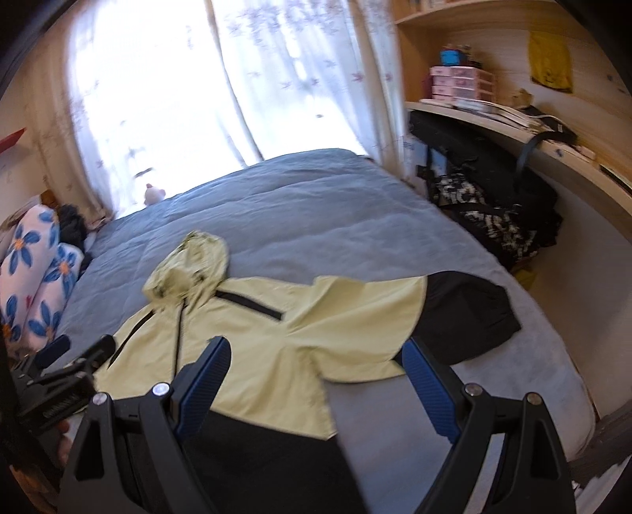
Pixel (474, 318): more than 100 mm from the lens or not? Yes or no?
yes
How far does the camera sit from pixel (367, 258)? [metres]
0.512 m
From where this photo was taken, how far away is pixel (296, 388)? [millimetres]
326 mm
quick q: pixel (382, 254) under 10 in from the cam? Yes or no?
no
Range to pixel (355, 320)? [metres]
0.388 m
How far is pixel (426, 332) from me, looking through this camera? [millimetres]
348 mm
